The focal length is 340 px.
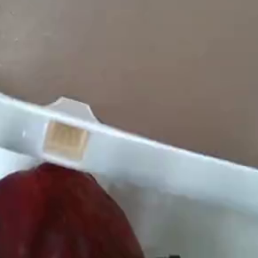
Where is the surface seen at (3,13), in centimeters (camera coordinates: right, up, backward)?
(-6.5, 6.0, -17.7)

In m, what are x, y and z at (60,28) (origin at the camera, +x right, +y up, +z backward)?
(-0.036, 0.053, -0.182)

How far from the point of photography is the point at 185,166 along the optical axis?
0.276 feet

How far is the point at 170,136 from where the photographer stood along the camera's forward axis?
197mm

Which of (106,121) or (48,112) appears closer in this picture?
(48,112)

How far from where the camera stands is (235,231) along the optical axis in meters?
0.209

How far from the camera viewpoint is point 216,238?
0.681 ft

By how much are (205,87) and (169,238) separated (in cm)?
9.0

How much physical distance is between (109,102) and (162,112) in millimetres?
30

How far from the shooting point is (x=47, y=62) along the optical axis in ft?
0.599

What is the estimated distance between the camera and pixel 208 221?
0.675ft

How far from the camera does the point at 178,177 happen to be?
0.276ft

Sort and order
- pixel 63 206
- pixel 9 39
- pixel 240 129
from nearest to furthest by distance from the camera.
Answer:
pixel 63 206 < pixel 9 39 < pixel 240 129

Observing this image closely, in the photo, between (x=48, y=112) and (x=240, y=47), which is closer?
(x=48, y=112)

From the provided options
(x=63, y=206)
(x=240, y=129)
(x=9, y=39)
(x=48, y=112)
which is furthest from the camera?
(x=240, y=129)

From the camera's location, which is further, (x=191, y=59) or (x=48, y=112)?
(x=191, y=59)

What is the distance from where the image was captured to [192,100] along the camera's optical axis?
0.197m

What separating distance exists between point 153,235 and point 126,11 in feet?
0.416

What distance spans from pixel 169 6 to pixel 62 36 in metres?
0.058

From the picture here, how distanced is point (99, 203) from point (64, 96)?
0.075 meters

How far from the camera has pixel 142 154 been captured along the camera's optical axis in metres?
0.082

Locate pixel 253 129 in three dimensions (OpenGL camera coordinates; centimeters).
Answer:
(7.0, 0.0, -20.4)
